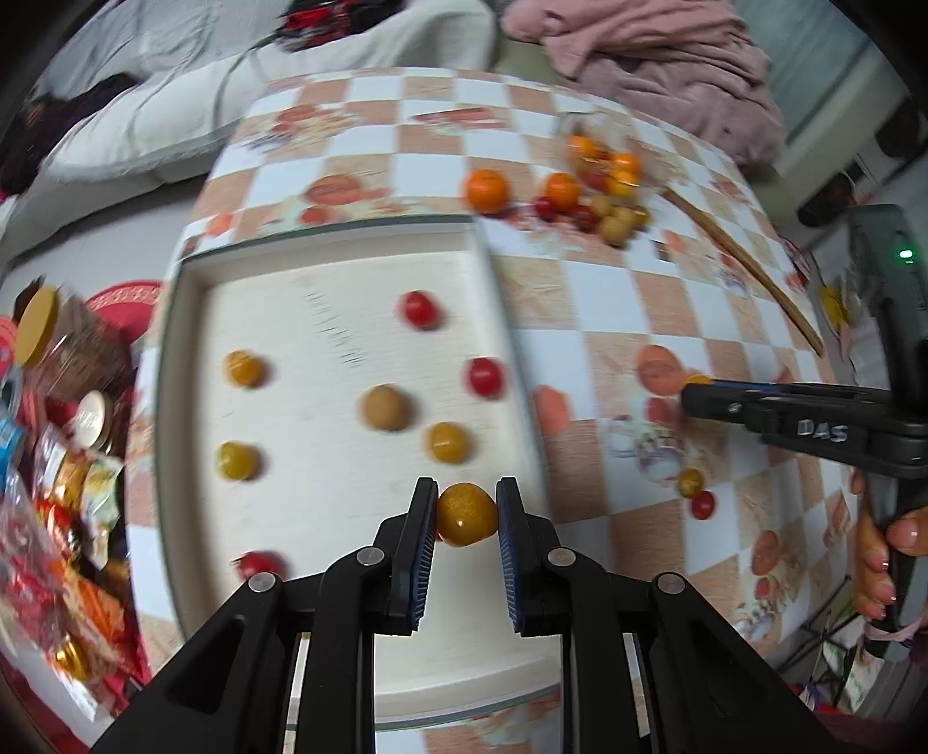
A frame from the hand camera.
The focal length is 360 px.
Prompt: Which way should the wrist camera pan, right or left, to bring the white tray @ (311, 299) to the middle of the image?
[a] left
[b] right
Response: a

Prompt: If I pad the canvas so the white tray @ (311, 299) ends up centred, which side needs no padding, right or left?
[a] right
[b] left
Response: a

